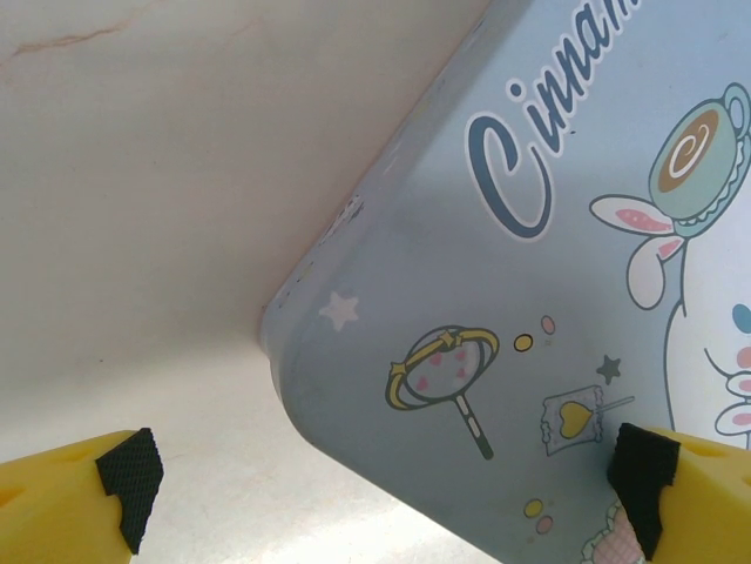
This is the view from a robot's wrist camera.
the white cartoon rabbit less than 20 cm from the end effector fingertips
Yes.
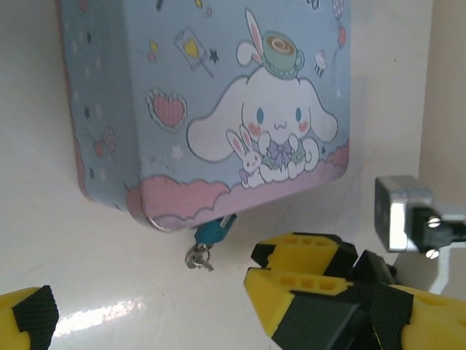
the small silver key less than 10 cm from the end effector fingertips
No.
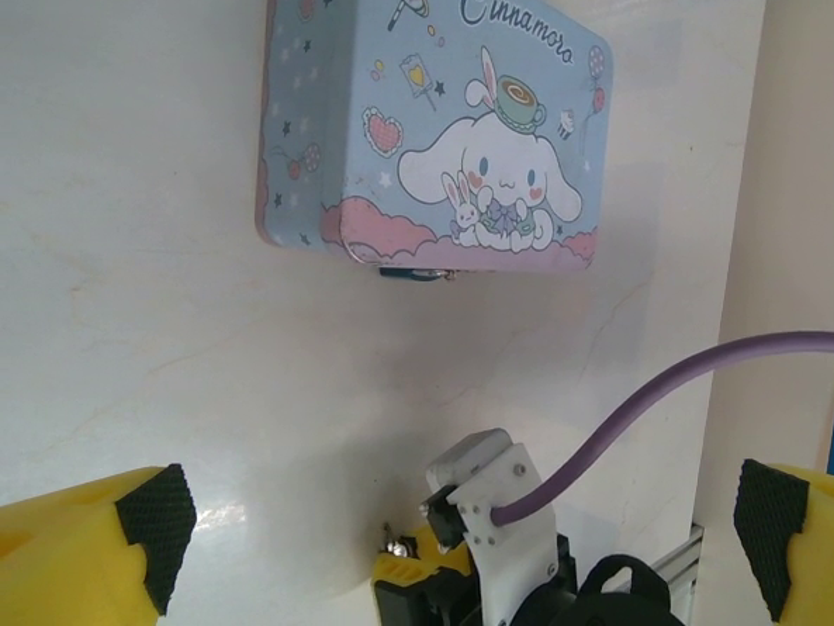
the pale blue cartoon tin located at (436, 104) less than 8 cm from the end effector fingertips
No.
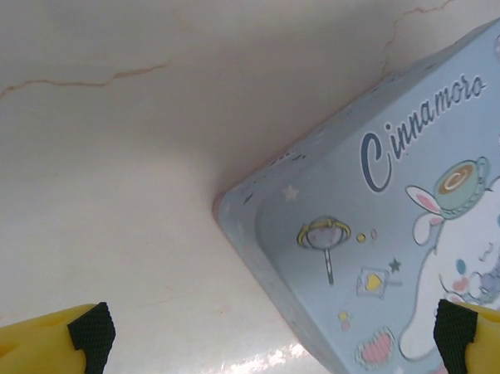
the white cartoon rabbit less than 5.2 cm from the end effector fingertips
No.
